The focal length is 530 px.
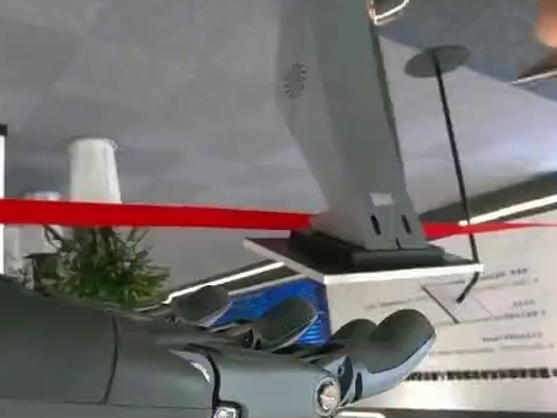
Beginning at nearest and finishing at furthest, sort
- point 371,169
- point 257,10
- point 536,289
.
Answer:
1. point 371,169
2. point 257,10
3. point 536,289

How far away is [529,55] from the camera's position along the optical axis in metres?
2.555

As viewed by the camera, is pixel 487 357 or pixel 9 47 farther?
pixel 487 357

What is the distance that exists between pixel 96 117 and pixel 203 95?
22.12 inches

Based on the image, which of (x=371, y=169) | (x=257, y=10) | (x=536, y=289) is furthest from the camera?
(x=536, y=289)

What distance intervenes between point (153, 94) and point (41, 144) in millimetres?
833

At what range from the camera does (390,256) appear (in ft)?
3.778

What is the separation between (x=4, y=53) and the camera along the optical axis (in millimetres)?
1976

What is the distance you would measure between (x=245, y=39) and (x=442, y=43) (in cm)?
88.5

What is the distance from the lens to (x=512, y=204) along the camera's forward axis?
516.8cm

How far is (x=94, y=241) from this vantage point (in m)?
2.826

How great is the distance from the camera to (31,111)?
8.137ft

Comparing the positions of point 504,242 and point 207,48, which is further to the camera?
point 504,242

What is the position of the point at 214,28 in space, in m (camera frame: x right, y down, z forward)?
(-0.242, -0.680, 1.996)

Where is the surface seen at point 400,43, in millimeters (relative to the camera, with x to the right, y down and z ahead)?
(525, -715, 2291)

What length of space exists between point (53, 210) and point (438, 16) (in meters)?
1.710

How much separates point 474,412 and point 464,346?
25.85 inches

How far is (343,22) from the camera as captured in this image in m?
1.358

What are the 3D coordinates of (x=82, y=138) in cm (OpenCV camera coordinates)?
(-106.1, -38.4, 286.6)

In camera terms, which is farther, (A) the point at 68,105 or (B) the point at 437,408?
(B) the point at 437,408

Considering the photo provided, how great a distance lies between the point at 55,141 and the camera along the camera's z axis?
9.415ft

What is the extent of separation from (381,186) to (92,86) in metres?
1.584

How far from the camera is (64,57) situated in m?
2.054
